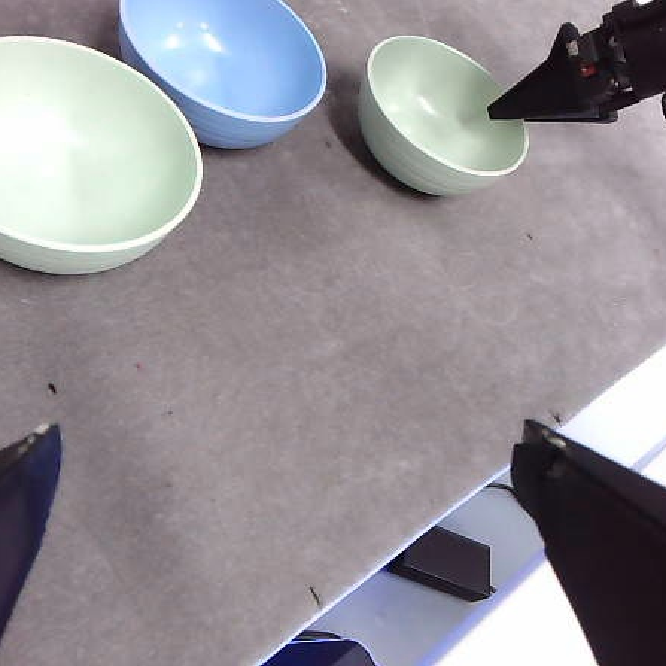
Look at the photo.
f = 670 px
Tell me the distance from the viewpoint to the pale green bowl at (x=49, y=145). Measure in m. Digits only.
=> 0.39
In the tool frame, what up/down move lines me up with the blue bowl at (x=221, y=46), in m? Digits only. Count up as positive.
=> 0.08
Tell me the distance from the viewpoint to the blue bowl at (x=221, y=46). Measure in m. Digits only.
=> 0.49
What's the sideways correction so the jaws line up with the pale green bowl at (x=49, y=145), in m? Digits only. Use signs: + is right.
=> -0.14
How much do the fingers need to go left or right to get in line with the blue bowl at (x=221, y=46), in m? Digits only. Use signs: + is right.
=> -0.05
